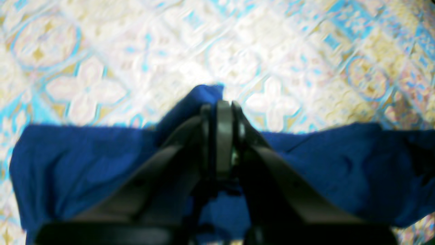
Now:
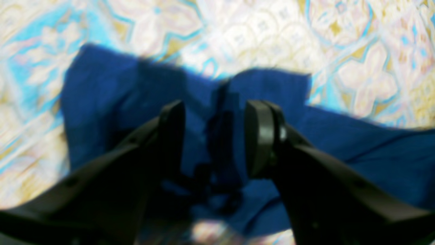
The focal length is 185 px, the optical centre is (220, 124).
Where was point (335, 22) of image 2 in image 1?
[232, 69]
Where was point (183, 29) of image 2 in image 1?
[111, 98]
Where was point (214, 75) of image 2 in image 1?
[141, 125]
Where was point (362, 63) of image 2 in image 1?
[263, 92]
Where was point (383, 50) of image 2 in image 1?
[277, 79]
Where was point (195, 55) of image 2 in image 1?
[123, 114]
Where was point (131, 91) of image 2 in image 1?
[68, 153]
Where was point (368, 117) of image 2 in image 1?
[282, 131]
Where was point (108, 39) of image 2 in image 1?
[49, 118]
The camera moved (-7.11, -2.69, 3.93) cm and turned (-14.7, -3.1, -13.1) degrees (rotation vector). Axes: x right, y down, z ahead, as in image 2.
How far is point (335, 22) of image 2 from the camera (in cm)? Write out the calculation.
In image 1: (232, 69)
Lens distortion: small
With the camera's turn undone = (232, 69) rotated by (14.7, 3.1, 13.1) degrees = (264, 18)
Disparity in x = 264 − 335 = -71 px
Pixels from centre = 264 − 220 = 44 px
Depth = (focal length × move right − pixels from centre × move ahead) / disparity = (185 × (-7.11) − 44 × 3.93) / (-71) = (-1315.35 − 172.92) / (-71) = -1488.27 / (-71) = 21.0 cm
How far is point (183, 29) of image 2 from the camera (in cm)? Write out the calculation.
In image 1: (111, 98)
Lens distortion: small
With the camera's turn undone = (111, 98) rotated by (14.7, 3.1, 13.1) degrees = (130, 23)
Disparity in x = 130 − 183 = -53 px
Pixels from centre = 130 − 220 = -90 px
Depth = (focal length × move right − pixels from centre × move ahead) / disparity = (185 × (-7.11) − (-90) × 3.93) / (-53) = (-1315.35 − (-353.7)) / (-53) = -961.65 / (-53) = 18.1 cm
